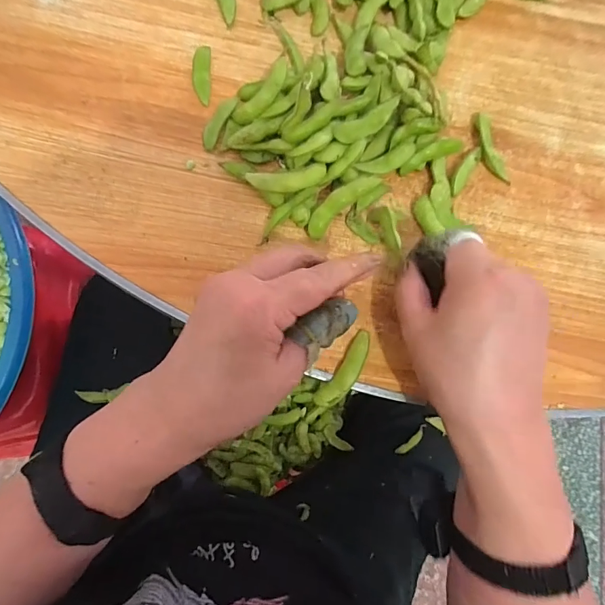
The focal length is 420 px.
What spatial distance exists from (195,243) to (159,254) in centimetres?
2.6

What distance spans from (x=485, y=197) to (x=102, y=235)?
283mm

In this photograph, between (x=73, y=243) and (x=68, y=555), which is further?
(x=73, y=243)

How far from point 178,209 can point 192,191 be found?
0.017 metres

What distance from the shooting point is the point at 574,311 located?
1.086 ft

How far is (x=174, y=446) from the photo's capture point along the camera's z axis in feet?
0.686

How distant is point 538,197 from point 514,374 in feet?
0.570

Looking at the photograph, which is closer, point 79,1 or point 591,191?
point 79,1

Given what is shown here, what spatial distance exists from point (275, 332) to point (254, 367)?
0.066 feet

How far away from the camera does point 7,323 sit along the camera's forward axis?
36.3cm

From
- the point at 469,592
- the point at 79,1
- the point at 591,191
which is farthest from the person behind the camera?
the point at 591,191

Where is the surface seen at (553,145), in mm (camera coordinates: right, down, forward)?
(193, -122, 354)

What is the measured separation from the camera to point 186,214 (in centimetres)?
28.8

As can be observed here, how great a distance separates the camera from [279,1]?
323 millimetres

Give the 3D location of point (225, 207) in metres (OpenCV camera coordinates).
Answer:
(-0.056, -0.067, 0.294)

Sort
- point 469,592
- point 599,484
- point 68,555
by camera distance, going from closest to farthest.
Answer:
1. point 68,555
2. point 469,592
3. point 599,484

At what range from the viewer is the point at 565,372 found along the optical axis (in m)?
0.318

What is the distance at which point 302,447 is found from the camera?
491mm

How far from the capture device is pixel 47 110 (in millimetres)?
279

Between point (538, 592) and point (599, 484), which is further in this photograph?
point (599, 484)

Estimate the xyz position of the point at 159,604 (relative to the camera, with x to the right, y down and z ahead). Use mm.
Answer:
(-80, 168, 218)

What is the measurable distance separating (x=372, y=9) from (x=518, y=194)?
0.591 feet

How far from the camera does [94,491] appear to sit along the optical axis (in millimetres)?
204
